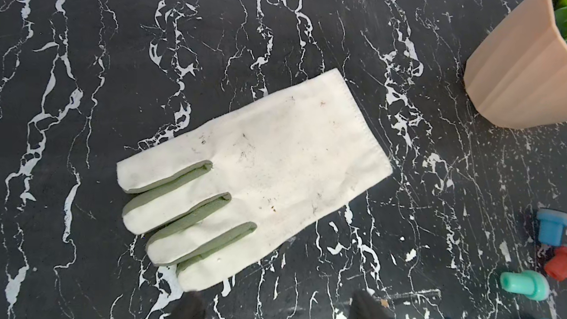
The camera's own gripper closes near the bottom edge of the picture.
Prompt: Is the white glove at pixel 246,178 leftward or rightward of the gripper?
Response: Left.

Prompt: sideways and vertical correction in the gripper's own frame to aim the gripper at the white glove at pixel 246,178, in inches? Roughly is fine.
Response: You'd move 1 in to the left and 3 in down.

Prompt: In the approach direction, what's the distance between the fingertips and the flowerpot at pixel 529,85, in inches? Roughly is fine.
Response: 8 in from the fingertips.

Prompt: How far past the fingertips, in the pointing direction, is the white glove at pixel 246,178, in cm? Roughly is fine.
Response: Something like 18 cm.

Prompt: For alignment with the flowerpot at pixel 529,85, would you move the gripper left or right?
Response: Looks like right.

